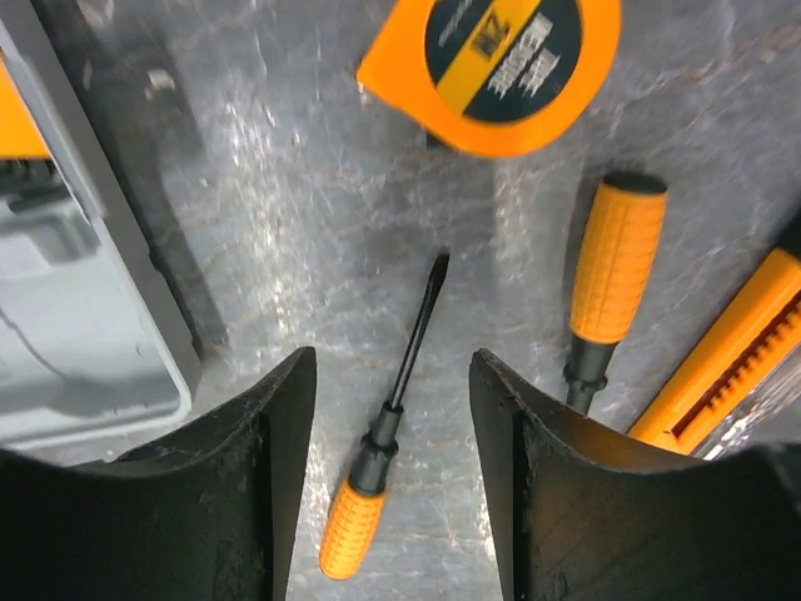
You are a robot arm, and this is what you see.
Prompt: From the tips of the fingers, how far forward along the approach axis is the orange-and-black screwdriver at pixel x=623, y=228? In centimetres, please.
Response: About 2.8 centimetres.

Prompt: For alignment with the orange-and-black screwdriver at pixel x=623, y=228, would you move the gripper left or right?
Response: Right.

